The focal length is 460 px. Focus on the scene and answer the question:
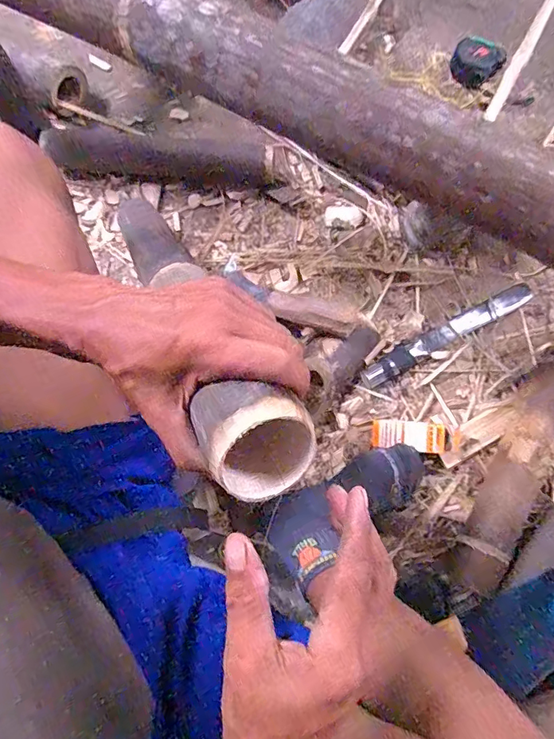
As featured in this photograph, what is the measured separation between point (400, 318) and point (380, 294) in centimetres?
4.9

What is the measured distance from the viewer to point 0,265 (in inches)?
12.14

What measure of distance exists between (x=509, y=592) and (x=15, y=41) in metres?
1.06

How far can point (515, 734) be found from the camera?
304 mm

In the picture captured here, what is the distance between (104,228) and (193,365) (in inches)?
22.98

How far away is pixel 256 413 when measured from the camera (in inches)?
9.31

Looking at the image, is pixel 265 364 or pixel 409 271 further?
pixel 409 271

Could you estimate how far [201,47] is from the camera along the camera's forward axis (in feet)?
1.30

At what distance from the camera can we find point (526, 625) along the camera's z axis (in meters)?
0.52

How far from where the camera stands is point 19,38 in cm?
73.0

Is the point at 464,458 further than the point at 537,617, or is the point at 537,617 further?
the point at 464,458

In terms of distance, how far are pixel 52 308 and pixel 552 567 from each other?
0.62 m

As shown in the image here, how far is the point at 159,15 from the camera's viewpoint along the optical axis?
395 mm

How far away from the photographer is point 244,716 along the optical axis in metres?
0.22

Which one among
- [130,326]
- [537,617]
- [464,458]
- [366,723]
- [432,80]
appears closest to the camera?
[130,326]

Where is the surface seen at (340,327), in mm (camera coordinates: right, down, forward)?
(88, -57, 623)

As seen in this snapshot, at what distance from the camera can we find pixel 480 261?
2.382ft

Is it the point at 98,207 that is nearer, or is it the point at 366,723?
the point at 366,723

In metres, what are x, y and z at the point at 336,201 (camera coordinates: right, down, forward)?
(0.097, -0.271, 0.747)

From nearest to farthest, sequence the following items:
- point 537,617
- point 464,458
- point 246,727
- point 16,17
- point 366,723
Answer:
point 246,727, point 366,723, point 537,617, point 464,458, point 16,17

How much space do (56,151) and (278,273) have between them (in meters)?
0.41

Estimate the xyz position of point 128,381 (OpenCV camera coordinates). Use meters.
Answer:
(-0.090, 0.007, 0.281)

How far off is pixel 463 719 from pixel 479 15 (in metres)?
1.17
